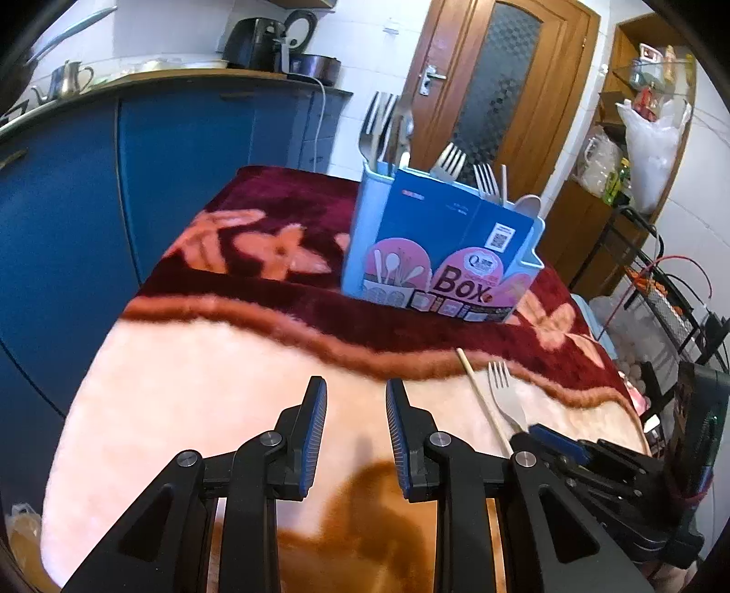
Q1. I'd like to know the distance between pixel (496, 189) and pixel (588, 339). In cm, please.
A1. around 26.0 centimeters

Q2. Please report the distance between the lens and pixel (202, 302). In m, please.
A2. around 0.199 meters

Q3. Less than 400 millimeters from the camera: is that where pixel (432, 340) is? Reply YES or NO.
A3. YES

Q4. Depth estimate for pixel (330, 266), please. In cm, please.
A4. around 28.2 centimeters

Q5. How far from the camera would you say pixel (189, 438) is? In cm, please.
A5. around 12.8 centimeters

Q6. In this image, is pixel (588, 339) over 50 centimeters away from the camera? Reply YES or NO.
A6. NO

